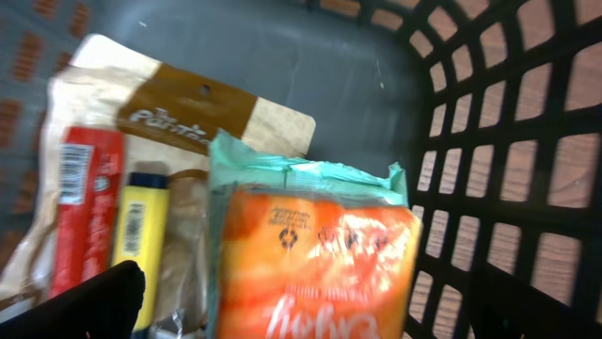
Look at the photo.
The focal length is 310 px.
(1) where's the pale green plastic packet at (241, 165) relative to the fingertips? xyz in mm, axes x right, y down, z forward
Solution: -21, -36, 15
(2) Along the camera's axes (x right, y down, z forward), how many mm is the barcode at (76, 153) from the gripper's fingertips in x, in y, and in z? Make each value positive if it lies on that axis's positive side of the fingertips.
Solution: -123, -43, 71
